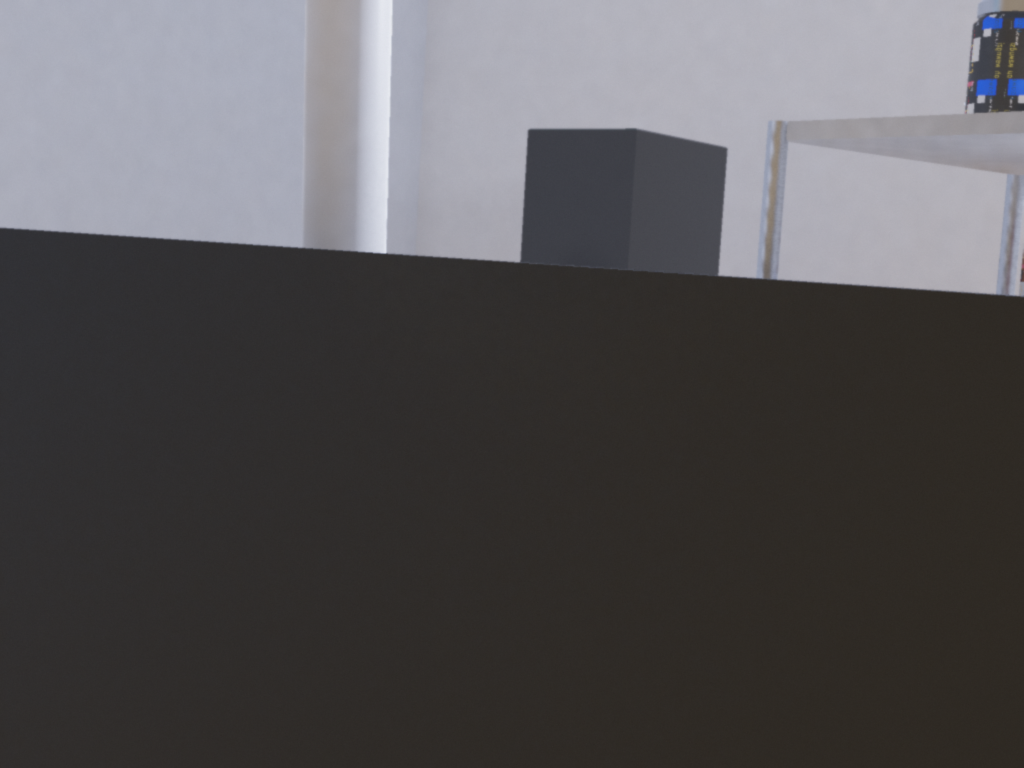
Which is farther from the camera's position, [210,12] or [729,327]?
[210,12]

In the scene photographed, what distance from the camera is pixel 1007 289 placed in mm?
1488

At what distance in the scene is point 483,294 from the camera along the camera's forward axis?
2.517 ft

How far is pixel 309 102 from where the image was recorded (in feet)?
3.44

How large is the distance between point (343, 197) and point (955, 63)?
3829 millimetres

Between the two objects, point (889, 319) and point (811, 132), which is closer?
point (889, 319)

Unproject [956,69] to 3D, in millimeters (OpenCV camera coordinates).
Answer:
(1479, -1046, 4400)

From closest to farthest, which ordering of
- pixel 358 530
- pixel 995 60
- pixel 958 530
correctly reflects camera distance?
pixel 958 530, pixel 358 530, pixel 995 60

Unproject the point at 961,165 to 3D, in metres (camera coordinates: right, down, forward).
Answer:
(0.472, -0.229, 1.388)

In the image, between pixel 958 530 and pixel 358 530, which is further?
pixel 358 530

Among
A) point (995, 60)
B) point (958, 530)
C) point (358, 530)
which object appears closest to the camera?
point (958, 530)

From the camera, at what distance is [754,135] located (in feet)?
15.49

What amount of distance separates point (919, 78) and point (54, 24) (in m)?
2.75

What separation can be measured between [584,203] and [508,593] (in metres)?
2.48

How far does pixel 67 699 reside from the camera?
101.7cm

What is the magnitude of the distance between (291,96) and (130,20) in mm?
797

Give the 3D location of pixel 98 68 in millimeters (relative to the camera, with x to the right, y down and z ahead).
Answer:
(-1167, -890, 3733)

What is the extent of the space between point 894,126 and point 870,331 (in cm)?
54.5

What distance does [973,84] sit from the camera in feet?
3.93

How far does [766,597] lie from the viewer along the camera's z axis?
674 millimetres

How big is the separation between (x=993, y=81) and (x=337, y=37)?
584 mm

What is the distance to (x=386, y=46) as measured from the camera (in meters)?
1.05

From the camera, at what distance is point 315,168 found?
3.451 feet
